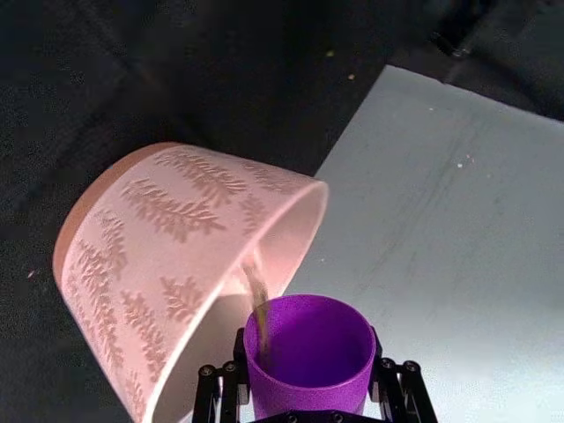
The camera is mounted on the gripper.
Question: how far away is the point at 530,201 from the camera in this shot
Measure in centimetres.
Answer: 70.4

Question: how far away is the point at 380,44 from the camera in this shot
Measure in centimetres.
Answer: 40.5

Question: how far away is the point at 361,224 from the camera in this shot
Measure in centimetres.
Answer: 74.4

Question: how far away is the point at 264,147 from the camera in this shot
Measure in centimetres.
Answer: 28.6

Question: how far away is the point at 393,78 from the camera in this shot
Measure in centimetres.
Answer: 81.0

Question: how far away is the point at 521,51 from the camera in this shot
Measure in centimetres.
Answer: 65.0

